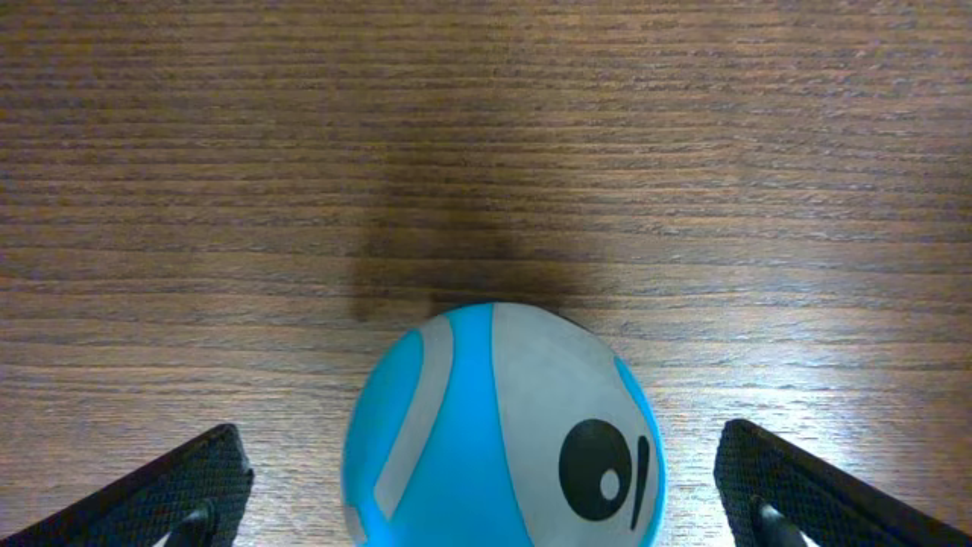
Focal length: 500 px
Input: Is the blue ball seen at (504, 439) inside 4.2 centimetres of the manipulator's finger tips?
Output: Yes.
